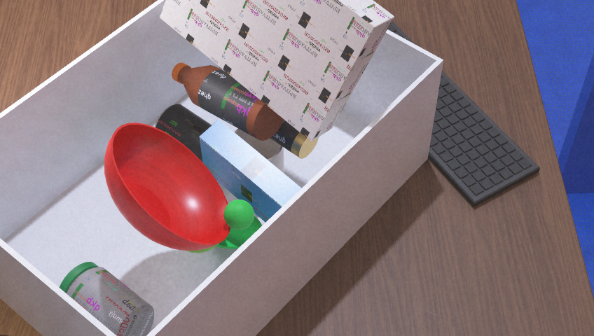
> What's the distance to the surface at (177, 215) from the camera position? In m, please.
1.25
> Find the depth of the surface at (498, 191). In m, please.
1.42
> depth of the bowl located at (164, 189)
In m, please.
1.26
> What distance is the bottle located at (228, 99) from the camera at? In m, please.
1.33
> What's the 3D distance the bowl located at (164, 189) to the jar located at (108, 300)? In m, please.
0.17
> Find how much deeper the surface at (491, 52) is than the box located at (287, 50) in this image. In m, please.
0.39
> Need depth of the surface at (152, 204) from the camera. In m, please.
1.22
